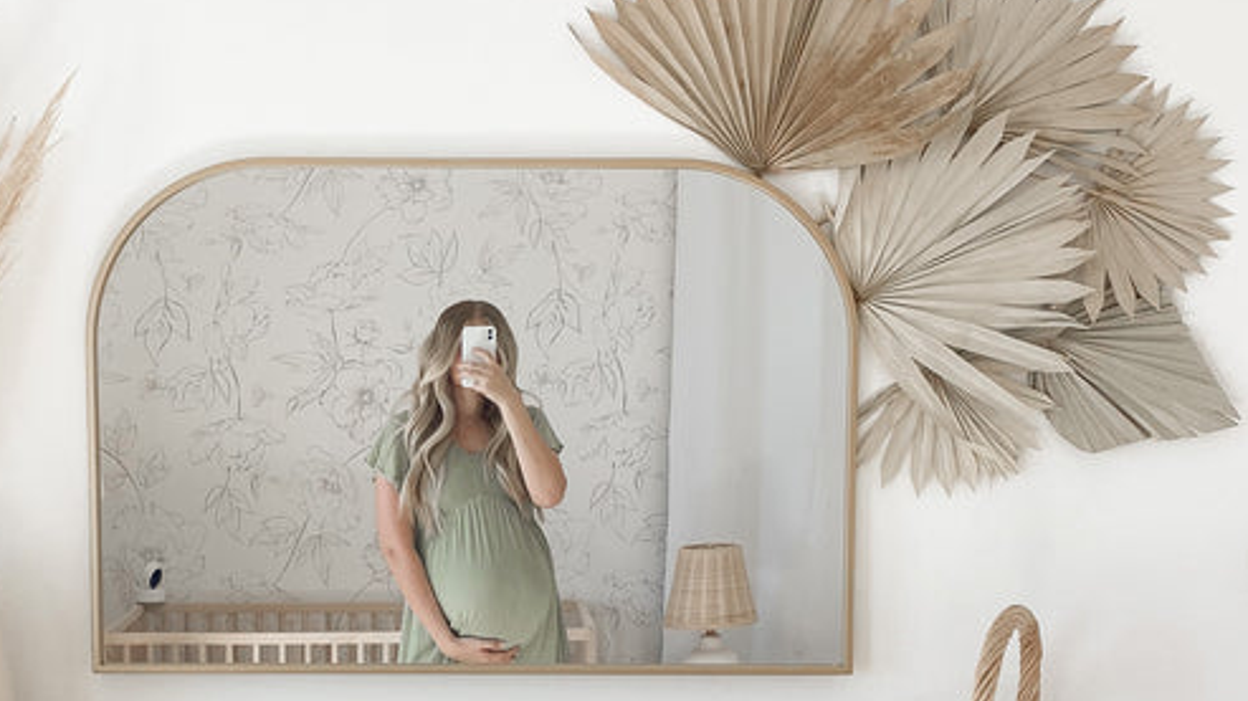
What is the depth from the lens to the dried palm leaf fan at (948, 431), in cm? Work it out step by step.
Edge pixels: (863, 401), (1040, 443)
Physical size across the view ≈ 20.0 cm
Apparent size = √((1040 - 863)² + (443 - 401)²) = 182 px
Focal length ≈ 1930 px
Depth = focal length · physical size / apparent size = 1930 · 20.0 / 182 = 212.1 cm
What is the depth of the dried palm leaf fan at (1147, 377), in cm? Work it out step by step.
Edge pixels: (1032, 384), (1223, 385)
Physical size across the view ≈ 20.9 cm
Apparent size = √((1223 - 1032)² + (385 - 384)²) = 191 px
Depth = focal length · physical size / apparent size = 1930 · 20.9 / 191 = 211.2 cm
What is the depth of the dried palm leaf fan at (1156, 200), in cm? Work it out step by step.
Edge pixels: (1149, 86), (1162, 304)
Physical size across the view ≈ 23.8 cm
Apparent size = √((1162 - 1149)² + (304 - 86)²) = 218 px
Depth = focal length · physical size / apparent size = 1930 · 23.8 / 218 = 210.7 cm
